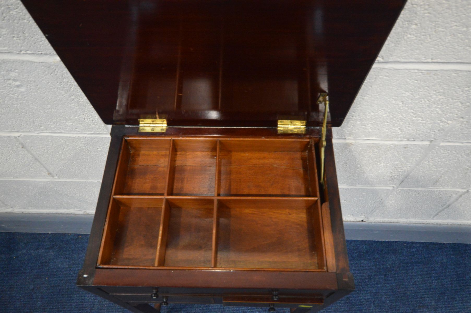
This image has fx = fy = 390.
Q: Would you say the wooden drawer front at [270, 300] sits under 2000 mm away from the camera?
A: Yes
Q: Find which of point [451, 123] and the divided tray insert lies farther from the camera. Reply in plain English.
A: Point [451, 123] is deeper.
Q: Has point [399, 137] got more than 300 mm of space between it and the camera?
A: Yes
Q: What's the distance from my viewpoint to point [152, 73]? No need to be exact. Reply in plain English.
A: I'd estimate 583 mm.
Q: Now find how far the wooden drawer front at [270, 300] is from point [399, 137]. No need to be exact. Reply in plain English.
A: I'd say 412 mm.
